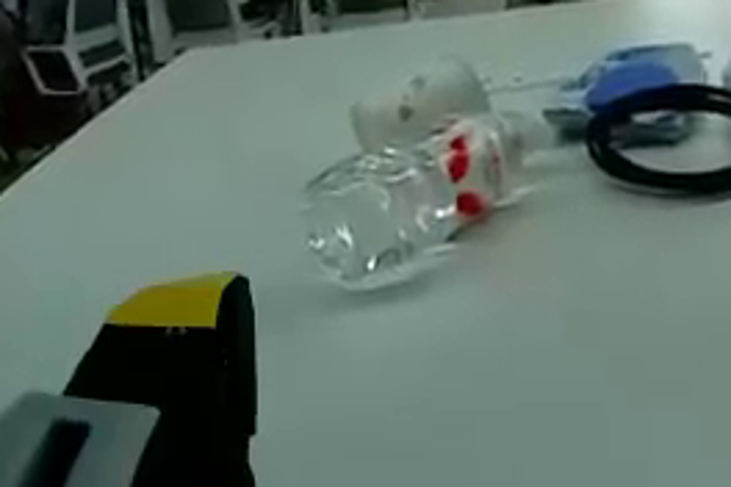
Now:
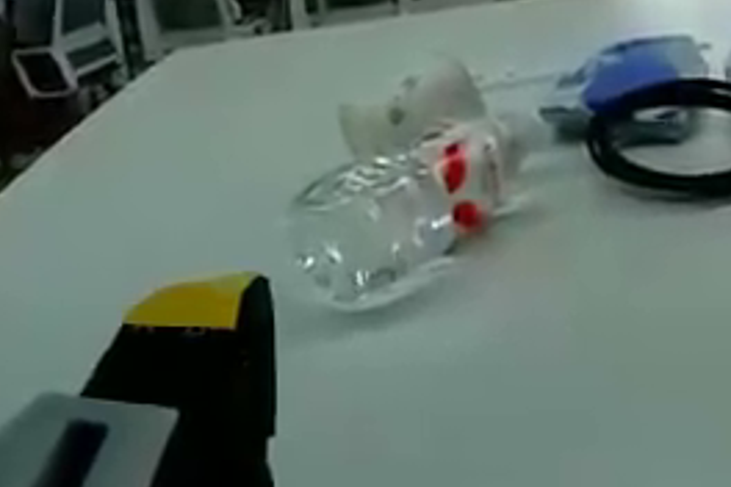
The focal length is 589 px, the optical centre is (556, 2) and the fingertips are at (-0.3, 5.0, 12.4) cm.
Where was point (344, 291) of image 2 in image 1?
[352, 272]
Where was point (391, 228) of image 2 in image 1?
[398, 214]
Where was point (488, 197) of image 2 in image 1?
[490, 189]
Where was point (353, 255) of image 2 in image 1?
[362, 238]
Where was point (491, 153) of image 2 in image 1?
[494, 148]
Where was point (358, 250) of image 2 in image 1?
[367, 233]
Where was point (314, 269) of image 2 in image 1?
[324, 250]
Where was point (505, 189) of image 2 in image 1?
[507, 182]
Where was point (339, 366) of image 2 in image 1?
[341, 347]
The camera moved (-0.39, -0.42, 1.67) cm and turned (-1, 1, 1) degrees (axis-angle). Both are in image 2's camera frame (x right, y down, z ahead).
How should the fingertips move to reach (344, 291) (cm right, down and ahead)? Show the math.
Match in image 1: (352, 272)
Lens distortion: too large to triangulate
Estimated depth ≈ 22.8 cm
Right of the camera ≈ -9.5 cm
Down from the camera ≈ 12.9 cm
Offset = (right, down, depth) - fingertips = (-9.5, 12.9, 22.8) - (-0.3, 5.0, 12.4) = (-9.2, 7.9, 10.4) cm
Between the fingers? no
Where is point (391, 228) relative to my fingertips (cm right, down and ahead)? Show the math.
Match in image 1: (398, 214)
Lens distortion: too large to triangulate
Estimated depth ≈ 24.7 cm
Right of the camera ≈ -7.5 cm
Down from the camera ≈ 10.3 cm
Offset = (right, down, depth) - fingertips = (-7.5, 10.3, 24.7) - (-0.3, 5.0, 12.4) = (-7.2, 5.3, 12.3) cm
Between the fingers? no
